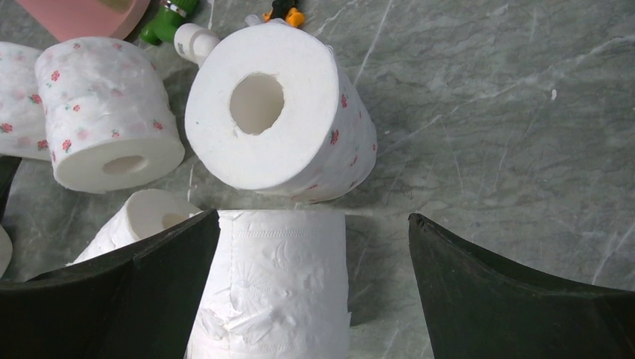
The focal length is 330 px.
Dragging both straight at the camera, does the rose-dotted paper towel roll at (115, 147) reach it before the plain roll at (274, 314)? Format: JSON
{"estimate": "no"}
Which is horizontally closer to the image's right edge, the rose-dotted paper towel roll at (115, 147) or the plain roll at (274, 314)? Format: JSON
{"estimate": "the plain roll"}
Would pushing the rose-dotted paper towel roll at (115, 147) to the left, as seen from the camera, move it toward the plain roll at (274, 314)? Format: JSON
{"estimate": "no"}
